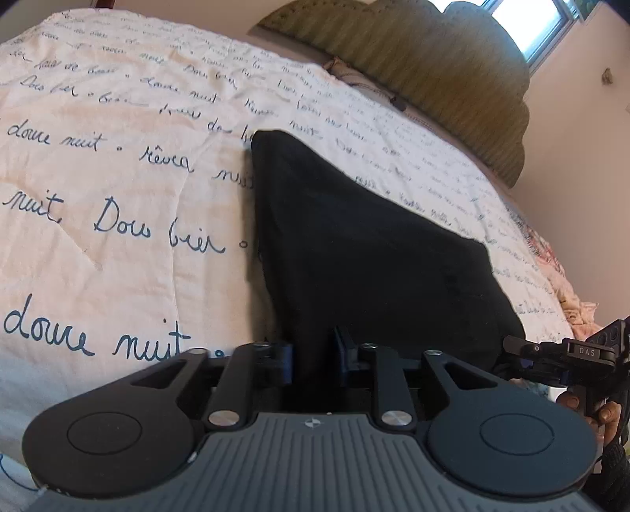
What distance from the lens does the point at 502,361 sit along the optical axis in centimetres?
21.9

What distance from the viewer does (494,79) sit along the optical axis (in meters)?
1.14

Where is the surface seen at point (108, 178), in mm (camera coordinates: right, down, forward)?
(-120, -51, 140)

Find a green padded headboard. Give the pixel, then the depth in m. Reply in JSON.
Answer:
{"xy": [433, 75], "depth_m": 1.158}

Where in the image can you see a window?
(540, 23)

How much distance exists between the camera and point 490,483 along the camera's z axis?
34mm

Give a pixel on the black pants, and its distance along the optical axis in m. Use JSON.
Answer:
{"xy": [365, 252], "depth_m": 0.192}

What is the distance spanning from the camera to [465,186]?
1.874ft

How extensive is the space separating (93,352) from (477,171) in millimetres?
1012

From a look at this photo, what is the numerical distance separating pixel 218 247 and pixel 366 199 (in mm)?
126

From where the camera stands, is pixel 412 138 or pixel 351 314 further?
pixel 412 138

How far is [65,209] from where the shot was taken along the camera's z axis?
115 millimetres

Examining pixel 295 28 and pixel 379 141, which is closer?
pixel 379 141

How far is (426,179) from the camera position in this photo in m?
0.42

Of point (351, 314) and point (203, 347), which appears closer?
point (203, 347)

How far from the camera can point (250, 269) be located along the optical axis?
0.542 feet

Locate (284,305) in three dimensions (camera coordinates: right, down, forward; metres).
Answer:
(-0.011, 0.019, 0.138)

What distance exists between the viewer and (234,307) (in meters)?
0.15

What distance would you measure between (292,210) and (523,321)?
0.37 m

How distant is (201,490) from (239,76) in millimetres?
399
